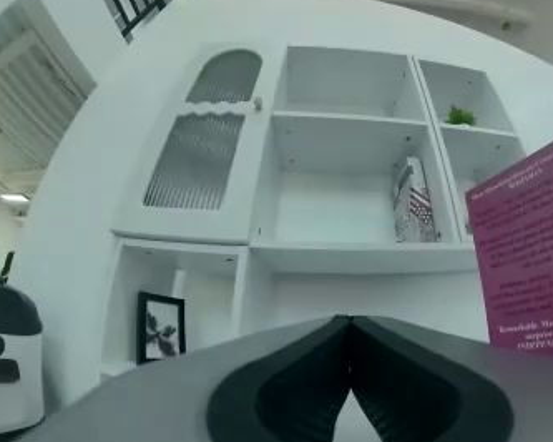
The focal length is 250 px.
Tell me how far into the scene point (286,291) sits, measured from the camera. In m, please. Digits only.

0.66

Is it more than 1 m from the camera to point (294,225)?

no

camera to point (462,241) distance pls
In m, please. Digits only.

0.39

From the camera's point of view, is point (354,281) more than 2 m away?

no

